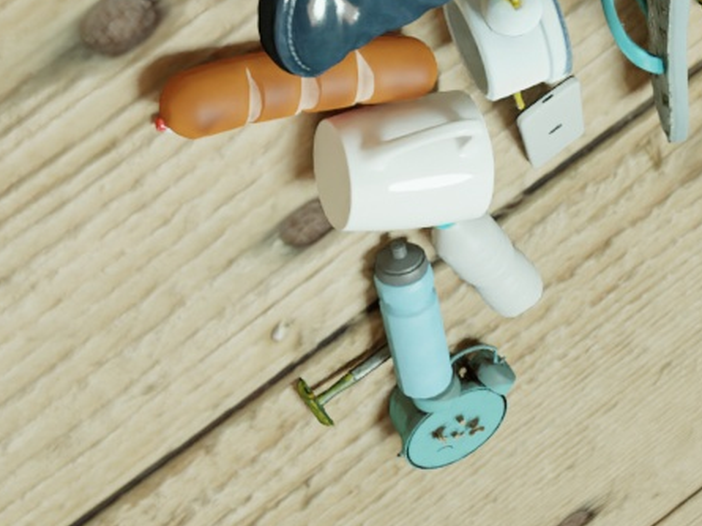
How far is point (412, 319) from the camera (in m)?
0.98
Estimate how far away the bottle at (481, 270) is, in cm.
101.0
